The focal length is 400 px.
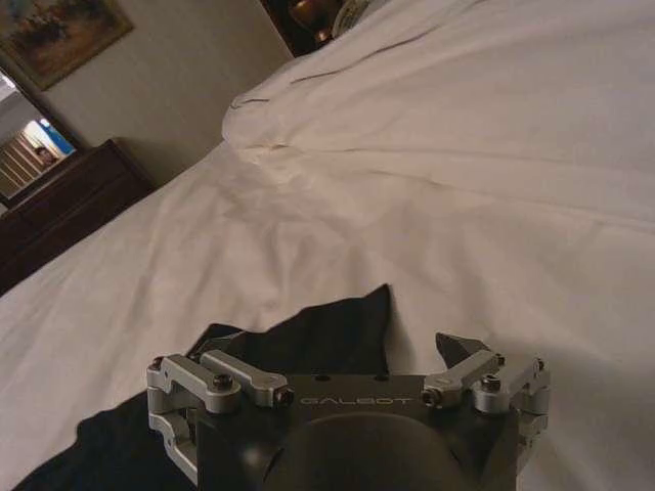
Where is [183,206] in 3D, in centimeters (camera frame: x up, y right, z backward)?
(8.7, -27.9, -79.9)

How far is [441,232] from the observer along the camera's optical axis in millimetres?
314

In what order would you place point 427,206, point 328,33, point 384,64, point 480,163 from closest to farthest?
point 480,163 < point 427,206 < point 384,64 < point 328,33

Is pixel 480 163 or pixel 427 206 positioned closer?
pixel 480 163

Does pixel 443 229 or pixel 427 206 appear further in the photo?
pixel 427 206

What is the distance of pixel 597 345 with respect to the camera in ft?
0.618

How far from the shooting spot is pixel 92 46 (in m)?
2.794

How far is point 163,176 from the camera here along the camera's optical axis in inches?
125.99

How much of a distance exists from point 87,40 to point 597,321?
11.408 feet

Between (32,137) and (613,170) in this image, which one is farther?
(32,137)

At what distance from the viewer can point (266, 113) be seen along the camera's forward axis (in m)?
0.787

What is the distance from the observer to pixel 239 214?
0.627 metres

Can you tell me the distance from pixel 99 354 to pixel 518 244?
0.504 m

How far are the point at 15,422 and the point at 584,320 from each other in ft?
2.031

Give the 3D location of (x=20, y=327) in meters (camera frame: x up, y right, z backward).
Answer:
(-0.167, -0.644, -0.845)

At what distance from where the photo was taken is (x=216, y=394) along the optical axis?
0.388 ft

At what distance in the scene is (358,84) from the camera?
479 millimetres

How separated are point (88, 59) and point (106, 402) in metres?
3.148

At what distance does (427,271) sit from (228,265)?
11.42 inches

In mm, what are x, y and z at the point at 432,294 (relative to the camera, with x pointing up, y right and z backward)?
(-30, 74, -271)

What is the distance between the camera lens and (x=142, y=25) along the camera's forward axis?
2865mm

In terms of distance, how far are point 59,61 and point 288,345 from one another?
3329 millimetres

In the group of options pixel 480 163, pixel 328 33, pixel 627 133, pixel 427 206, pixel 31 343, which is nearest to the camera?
pixel 627 133
